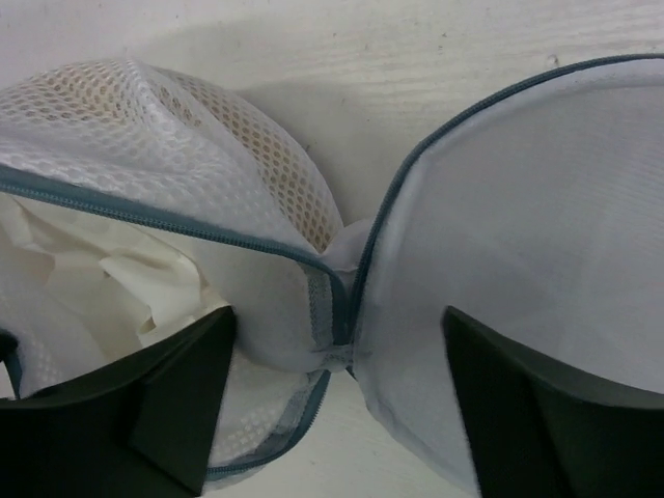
Between the hinge located at (334, 301) and the spot at (202, 348), the lens is nearest to the spot at (202, 348).
Measured in 3D, the distance from the spot at (23, 55) to the spot at (420, 210) is 0.304 m.
Of the spot at (461, 212) and the spot at (23, 55), the camera is farther from the spot at (23, 55).
Measured from the camera, the spot at (420, 210) is 0.156 m away.
From the lens, the spot at (550, 347) is about 0.159 m away.
The spot at (210, 184) lies at roughly 0.099 m from the camera.
